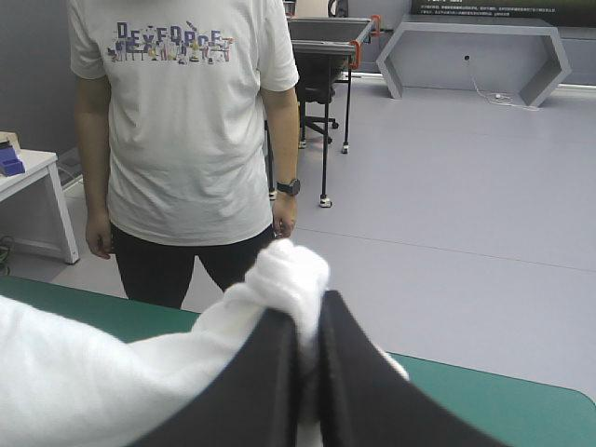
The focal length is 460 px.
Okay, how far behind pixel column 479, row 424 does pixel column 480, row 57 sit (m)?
3.55
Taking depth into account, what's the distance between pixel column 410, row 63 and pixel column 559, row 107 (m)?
1.57
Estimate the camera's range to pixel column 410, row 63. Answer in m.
4.40
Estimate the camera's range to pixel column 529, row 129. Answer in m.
4.05
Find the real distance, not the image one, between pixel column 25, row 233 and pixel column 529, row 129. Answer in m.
3.88
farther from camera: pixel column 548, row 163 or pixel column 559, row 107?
pixel column 559, row 107
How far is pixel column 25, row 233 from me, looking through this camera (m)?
2.30
